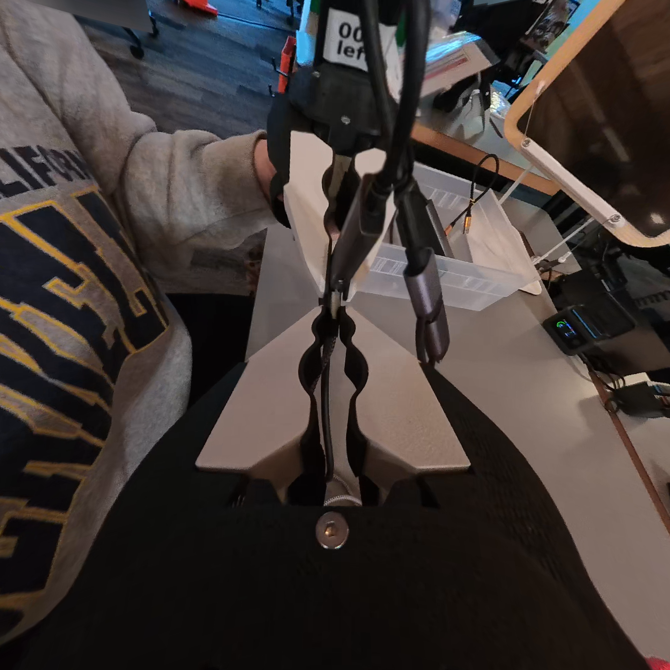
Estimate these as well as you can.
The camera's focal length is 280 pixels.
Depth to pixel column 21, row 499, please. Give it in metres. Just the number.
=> 0.161
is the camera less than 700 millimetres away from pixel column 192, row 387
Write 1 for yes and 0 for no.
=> 1
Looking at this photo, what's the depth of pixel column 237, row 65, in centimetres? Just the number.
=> 215.0
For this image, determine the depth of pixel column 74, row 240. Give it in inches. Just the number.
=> 7.3
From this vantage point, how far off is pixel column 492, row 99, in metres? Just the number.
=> 0.976
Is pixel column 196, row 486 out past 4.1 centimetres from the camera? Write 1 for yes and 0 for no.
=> 1
